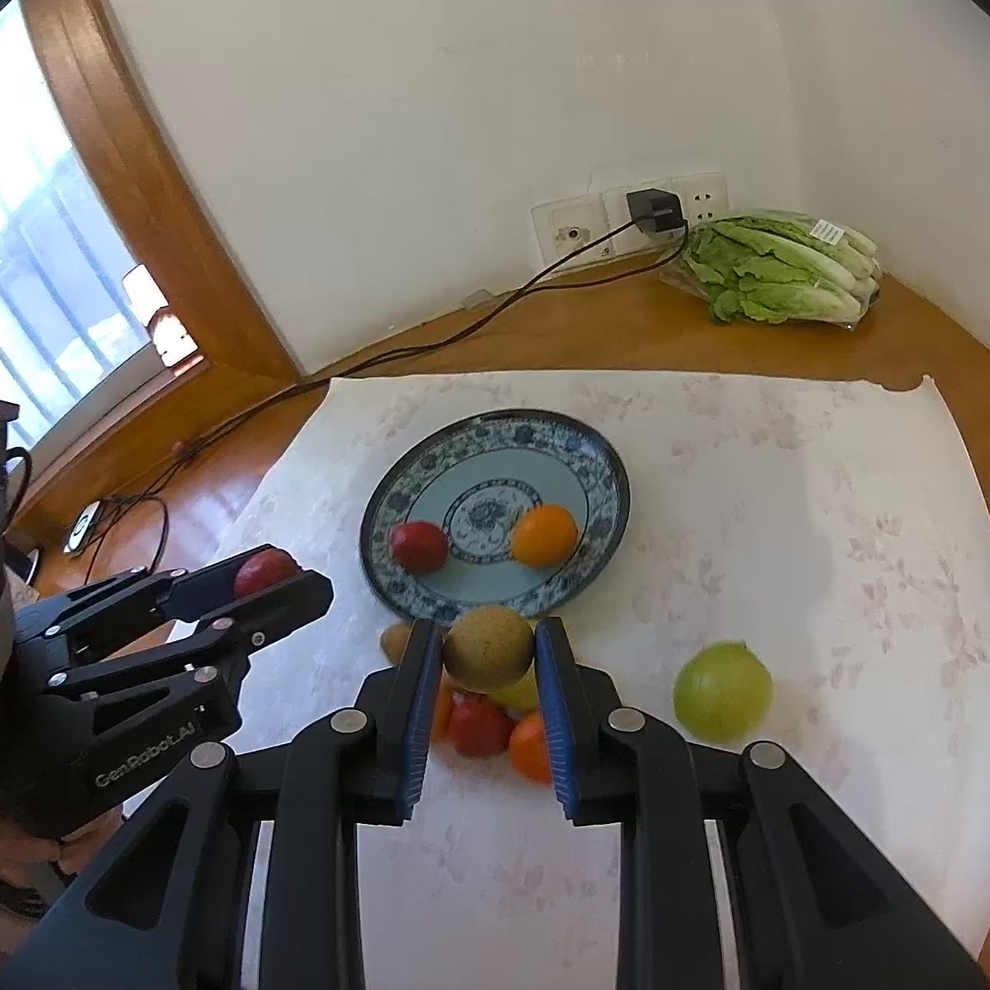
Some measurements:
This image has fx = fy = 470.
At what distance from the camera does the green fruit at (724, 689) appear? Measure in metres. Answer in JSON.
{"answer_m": 0.166}
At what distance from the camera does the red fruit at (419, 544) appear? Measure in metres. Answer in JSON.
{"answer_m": 0.274}
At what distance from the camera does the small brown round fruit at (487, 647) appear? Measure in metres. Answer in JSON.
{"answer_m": 0.113}
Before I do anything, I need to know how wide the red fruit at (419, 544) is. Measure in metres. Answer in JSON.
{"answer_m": 0.034}
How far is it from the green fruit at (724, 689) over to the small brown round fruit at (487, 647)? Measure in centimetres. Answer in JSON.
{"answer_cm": 11.7}
